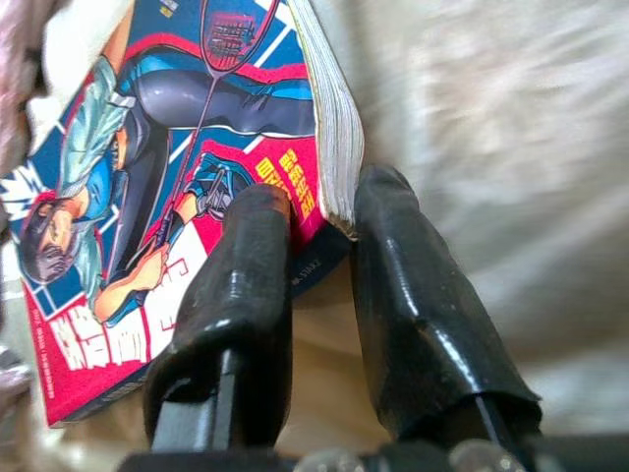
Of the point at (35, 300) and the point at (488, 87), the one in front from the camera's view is the point at (488, 87).
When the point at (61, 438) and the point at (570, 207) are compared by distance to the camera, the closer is the point at (570, 207).
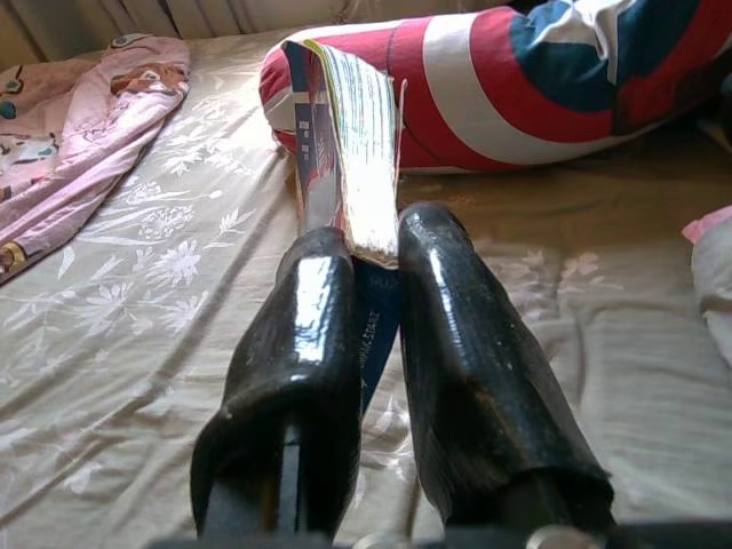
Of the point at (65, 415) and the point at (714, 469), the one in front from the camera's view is the point at (714, 469).
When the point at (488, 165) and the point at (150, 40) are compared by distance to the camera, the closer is the point at (488, 165).
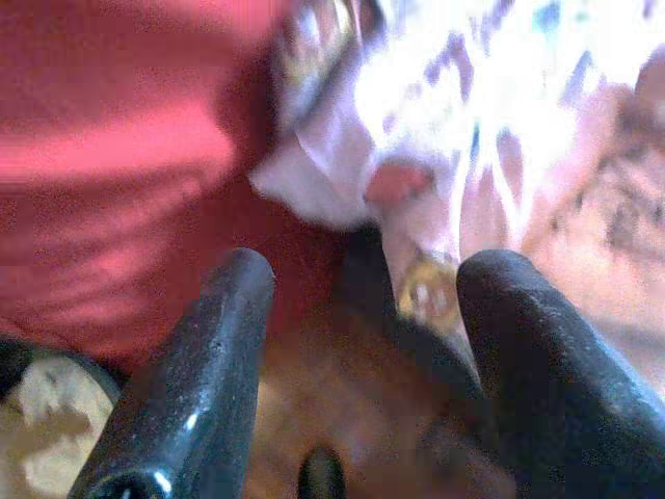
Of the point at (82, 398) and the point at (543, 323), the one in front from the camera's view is the point at (543, 323).
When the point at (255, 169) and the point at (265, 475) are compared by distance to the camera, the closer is the point at (255, 169).
